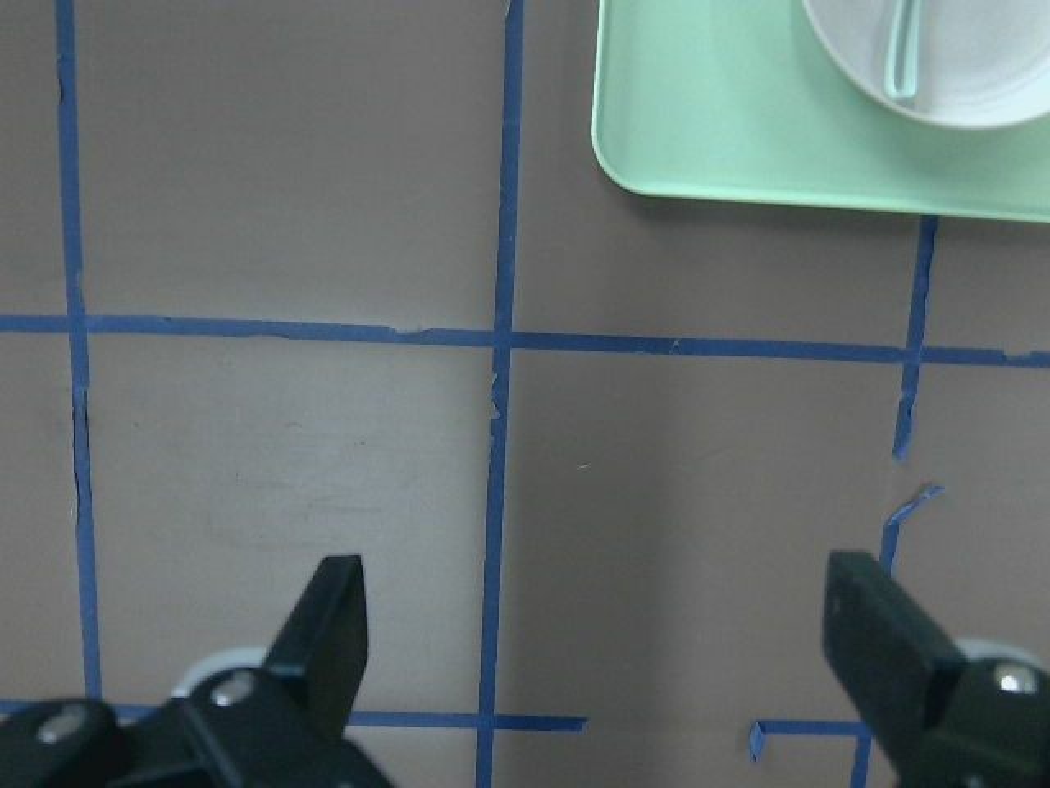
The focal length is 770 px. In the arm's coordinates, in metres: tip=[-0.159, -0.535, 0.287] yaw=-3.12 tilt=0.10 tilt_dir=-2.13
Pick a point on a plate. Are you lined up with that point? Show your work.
Plate: at (981, 73)
Where the gripper would land: (543, 395)
Gap right in the picture ≈ 0.245 m
Gap up in the picture ≈ 0.176 m
Picture right, in the arm's axes = (cos(yaw), sin(yaw)) = (cos(-3.12), sin(-3.12)) = (-1.000, -0.022)
Picture up, in the arm's axes = (-sin(yaw), cos(yaw)) = (0.022, -1.000)
Move = gap right × picture right + gap up × picture up = 0.245 × (-1.000, -0.022) + 0.176 × (0.022, -1.000) = (-0.241, -0.181) m
Target = tip + move = (-0.159, -0.535) + (-0.241, -0.181) = (-0.400, -0.716) m
Length of the move = √((-0.241)² + (-0.181)²) = 0.301 m
Lined up (within 0.02 m)? 0.301 ≥ 0.02, so no
